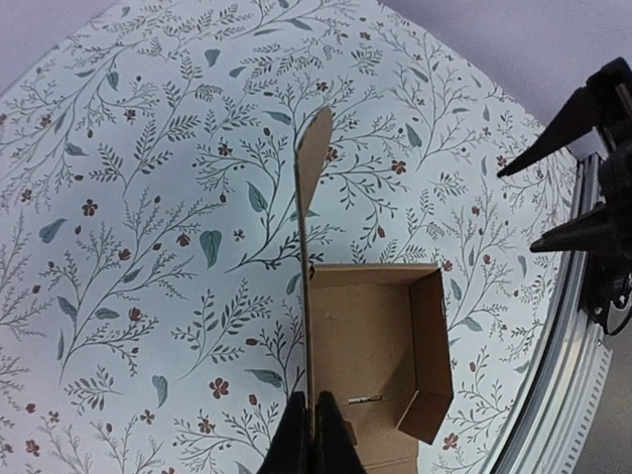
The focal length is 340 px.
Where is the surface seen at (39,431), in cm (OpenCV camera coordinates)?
(-24.4, 17.5, 20.3)

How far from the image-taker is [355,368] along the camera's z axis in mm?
280

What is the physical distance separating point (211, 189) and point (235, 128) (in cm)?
7.1

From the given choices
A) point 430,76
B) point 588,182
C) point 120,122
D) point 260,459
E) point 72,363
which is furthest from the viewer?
point 588,182

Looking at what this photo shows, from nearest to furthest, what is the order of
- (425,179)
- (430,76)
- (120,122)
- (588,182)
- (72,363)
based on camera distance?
(72,363)
(120,122)
(425,179)
(430,76)
(588,182)

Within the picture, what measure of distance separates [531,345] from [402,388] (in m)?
0.181

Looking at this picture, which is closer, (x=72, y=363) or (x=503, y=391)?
(x=72, y=363)

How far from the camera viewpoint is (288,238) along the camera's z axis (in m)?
0.307

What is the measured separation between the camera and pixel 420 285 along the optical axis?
0.288 m

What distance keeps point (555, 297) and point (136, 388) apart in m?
0.472

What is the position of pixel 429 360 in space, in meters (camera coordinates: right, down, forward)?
(0.096, 0.104, 0.267)

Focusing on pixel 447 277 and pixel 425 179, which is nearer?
pixel 447 277

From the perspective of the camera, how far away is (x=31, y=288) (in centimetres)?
23.8

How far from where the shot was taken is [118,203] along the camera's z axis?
0.918ft

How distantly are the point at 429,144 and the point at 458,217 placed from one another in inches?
3.59

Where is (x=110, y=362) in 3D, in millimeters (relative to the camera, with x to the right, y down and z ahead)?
(-172, 106, 241)

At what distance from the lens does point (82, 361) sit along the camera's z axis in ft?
0.768

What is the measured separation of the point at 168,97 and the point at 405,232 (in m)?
0.285

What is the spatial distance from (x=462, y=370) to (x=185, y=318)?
26.6 centimetres

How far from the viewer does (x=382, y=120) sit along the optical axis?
1.216ft

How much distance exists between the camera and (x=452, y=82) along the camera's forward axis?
1.387 ft

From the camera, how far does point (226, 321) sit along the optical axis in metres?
0.274

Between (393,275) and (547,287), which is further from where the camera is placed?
(547,287)
